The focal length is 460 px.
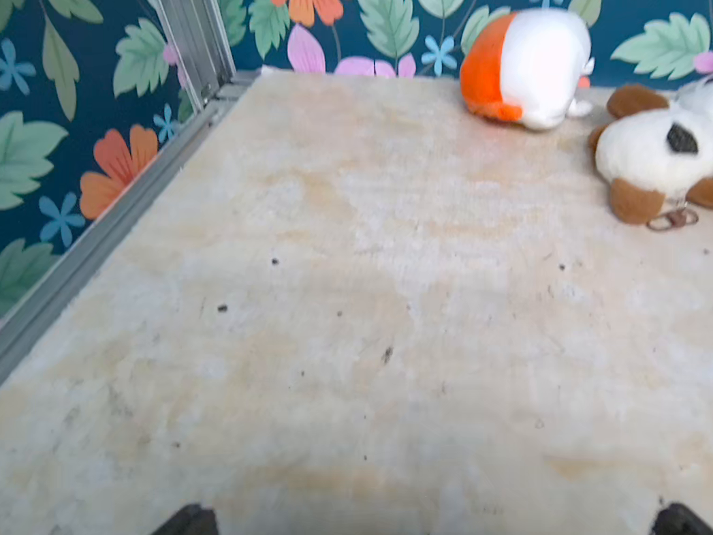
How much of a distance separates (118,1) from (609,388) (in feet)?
1.42

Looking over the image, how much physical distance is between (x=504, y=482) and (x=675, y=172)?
7.44 inches

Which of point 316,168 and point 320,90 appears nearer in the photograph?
point 316,168

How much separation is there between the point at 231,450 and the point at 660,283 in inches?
8.34

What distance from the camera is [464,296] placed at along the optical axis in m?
0.23

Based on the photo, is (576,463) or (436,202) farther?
(436,202)

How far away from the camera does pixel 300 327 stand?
23.0cm

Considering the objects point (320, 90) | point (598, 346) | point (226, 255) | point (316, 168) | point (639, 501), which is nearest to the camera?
point (639, 501)

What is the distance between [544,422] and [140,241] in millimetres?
243

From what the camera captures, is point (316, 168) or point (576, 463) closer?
point (576, 463)

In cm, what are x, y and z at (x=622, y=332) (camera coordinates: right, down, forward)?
(12.5, 2.9, 19.5)

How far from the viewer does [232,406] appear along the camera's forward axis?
207 millimetres

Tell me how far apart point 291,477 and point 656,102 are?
0.30 meters

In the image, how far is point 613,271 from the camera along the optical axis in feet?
0.72

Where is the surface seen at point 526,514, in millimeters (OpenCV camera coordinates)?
(60, 83, 154)

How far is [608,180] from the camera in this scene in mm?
263

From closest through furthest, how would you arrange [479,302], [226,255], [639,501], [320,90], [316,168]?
[639,501] < [479,302] < [226,255] < [316,168] < [320,90]

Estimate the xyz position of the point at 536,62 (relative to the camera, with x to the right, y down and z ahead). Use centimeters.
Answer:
(12.3, -13.1, 29.2)

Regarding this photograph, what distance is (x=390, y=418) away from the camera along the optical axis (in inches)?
7.45

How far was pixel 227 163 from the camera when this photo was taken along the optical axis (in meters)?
0.34

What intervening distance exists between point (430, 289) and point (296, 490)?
0.343 ft

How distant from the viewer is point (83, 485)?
19.6 centimetres

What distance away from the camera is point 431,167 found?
0.30 metres
